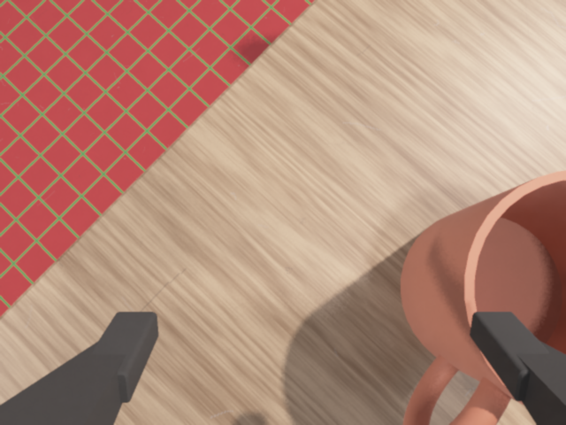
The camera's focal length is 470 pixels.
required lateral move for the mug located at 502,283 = right
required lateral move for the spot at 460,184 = right
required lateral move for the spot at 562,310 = right
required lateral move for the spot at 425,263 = right
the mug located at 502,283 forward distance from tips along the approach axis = 9.1 centimetres
